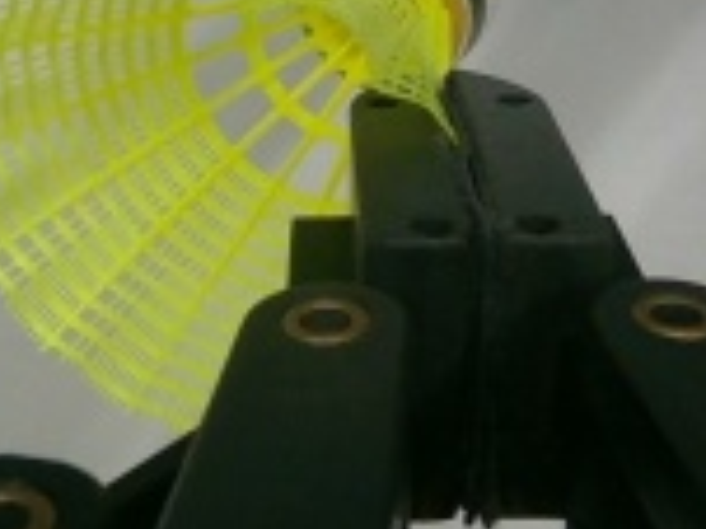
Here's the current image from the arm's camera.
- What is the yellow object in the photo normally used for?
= It is normally hit back and forth with rackets in a game of badminton.
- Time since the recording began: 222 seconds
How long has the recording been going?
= The recording has been going for 222 seconds.
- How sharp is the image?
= Rather blurry and low-resolution.
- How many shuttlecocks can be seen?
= Just one.
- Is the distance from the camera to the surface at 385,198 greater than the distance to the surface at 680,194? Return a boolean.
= false
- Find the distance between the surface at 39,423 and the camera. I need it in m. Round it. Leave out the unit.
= 0.19
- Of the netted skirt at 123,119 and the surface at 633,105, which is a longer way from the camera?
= surface at 633,105
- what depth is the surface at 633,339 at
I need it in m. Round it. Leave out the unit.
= 0.08
